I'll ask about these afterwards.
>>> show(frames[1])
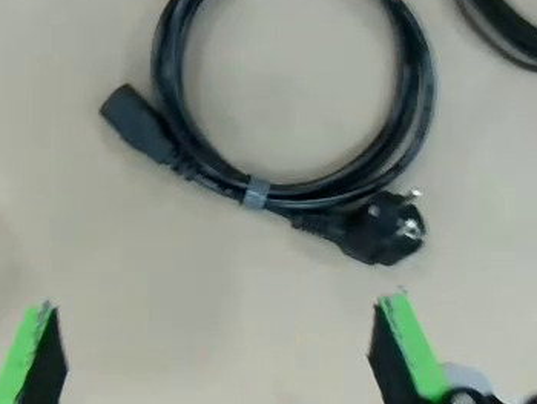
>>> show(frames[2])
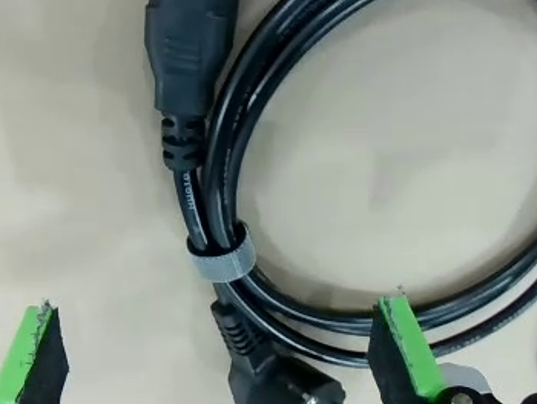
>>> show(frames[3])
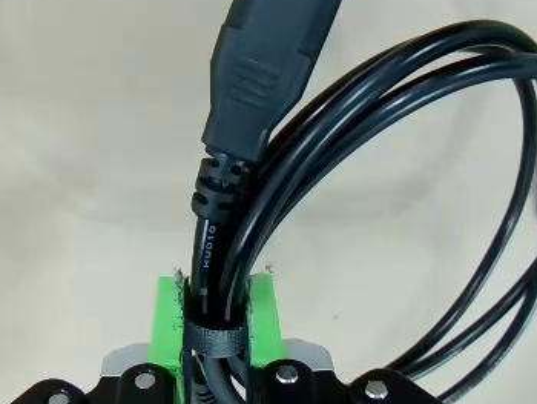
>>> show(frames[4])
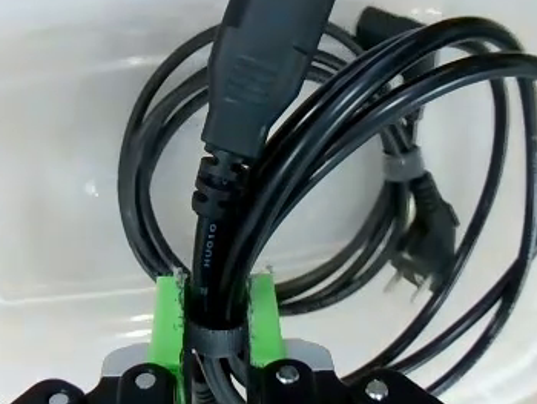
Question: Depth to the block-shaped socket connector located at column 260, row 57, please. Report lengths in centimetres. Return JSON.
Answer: {"answer_cm": 11.4}

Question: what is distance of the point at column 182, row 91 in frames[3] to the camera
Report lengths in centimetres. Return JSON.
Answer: {"answer_cm": 24.7}

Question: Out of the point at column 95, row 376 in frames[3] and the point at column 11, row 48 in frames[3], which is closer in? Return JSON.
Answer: {"answer": "point at column 11, row 48 in frames[3]"}

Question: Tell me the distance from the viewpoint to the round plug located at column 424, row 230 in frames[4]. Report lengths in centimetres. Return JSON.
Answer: {"answer_cm": 29.4}

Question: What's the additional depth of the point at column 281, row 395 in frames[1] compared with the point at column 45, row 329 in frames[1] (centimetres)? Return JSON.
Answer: {"answer_cm": 19.5}

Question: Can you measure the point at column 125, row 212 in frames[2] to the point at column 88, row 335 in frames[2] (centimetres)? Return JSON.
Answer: {"answer_cm": 5.6}

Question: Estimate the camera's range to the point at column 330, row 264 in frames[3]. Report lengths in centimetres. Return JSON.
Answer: {"answer_cm": 29.4}

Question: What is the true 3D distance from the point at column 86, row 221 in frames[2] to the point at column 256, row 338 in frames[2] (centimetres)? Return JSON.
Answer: {"answer_cm": 7.0}

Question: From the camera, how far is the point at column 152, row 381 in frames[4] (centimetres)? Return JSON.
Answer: {"answer_cm": 10.2}

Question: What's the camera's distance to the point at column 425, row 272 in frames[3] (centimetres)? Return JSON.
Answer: {"answer_cm": 30.9}

